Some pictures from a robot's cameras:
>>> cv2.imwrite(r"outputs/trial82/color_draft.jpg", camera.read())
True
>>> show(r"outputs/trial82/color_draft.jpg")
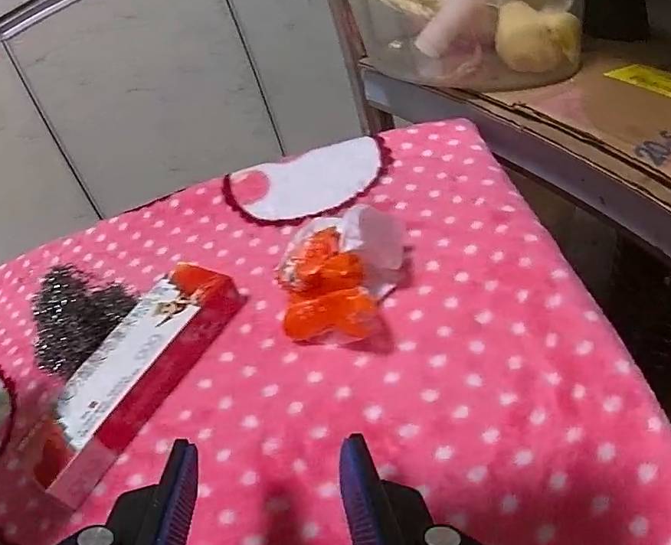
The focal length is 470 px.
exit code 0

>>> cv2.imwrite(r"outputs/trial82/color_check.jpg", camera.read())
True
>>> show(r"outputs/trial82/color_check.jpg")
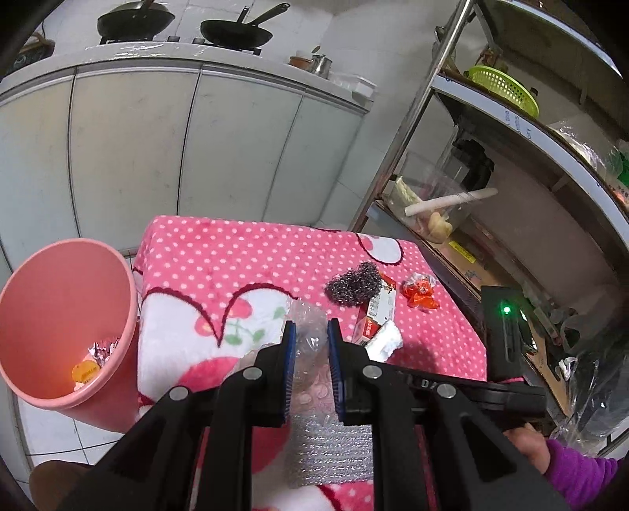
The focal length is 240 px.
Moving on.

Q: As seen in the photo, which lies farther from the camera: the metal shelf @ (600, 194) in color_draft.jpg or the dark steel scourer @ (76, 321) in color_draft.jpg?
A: metal shelf
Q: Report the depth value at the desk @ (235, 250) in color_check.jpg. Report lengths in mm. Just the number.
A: 314
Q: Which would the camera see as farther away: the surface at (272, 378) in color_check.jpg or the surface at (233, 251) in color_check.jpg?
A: surface at (233, 251) in color_check.jpg
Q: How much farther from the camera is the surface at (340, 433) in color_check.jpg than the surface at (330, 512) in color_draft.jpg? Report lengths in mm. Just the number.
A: 34
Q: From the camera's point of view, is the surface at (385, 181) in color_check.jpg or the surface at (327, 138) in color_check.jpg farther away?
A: surface at (327, 138) in color_check.jpg
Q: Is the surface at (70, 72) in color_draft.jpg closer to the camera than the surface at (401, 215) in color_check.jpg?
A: no
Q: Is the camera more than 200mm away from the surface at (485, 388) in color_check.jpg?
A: no
